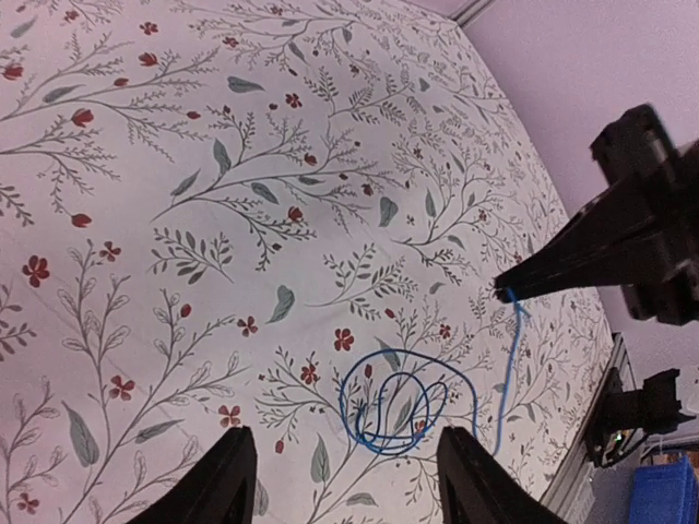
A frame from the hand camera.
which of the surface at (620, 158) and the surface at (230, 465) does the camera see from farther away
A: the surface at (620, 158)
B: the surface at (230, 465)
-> A: the surface at (620, 158)
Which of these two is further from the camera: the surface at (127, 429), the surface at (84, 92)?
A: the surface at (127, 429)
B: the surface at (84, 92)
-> B: the surface at (84, 92)
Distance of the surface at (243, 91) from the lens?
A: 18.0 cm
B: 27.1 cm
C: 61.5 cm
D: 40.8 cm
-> B: 27.1 cm
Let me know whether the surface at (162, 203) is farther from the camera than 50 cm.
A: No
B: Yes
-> A: No
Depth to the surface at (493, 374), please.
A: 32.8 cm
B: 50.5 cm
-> A: 32.8 cm
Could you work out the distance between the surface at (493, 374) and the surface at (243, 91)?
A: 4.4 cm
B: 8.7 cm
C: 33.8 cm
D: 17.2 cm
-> C: 33.8 cm
